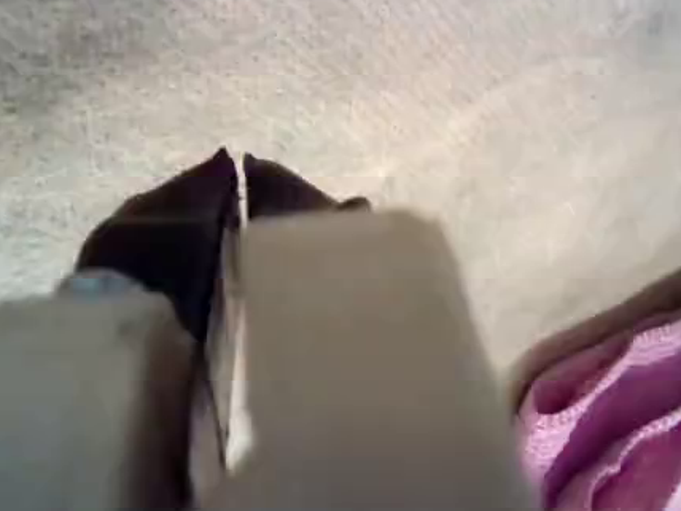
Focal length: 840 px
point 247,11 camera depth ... 9cm.
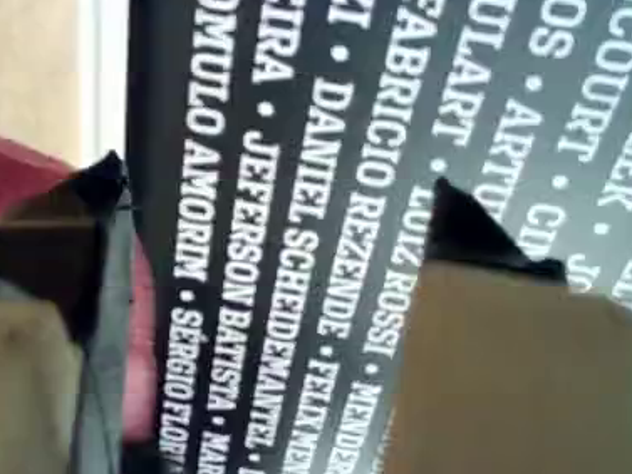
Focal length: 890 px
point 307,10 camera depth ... 59cm.
